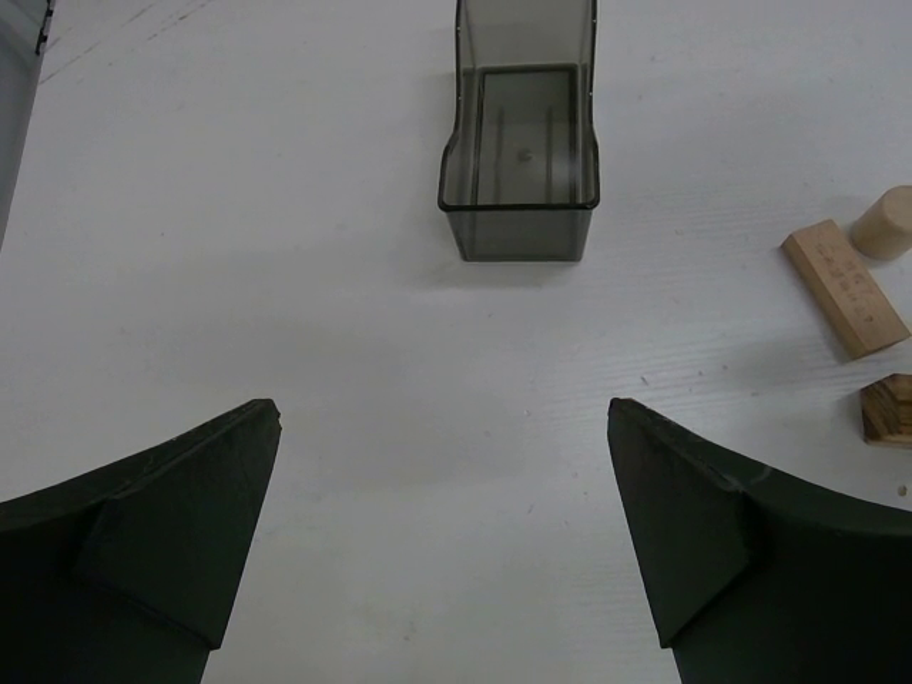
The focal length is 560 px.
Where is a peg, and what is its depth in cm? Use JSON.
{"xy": [885, 221], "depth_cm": 28.5}
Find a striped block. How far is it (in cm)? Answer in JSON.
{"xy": [888, 411], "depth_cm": 26.0}
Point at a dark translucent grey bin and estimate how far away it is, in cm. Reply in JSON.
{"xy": [520, 228], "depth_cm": 29.3}
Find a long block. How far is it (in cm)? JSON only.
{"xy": [844, 287], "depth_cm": 29.1}
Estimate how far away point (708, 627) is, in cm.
9.1
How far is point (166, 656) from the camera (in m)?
0.096
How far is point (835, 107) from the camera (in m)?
0.341
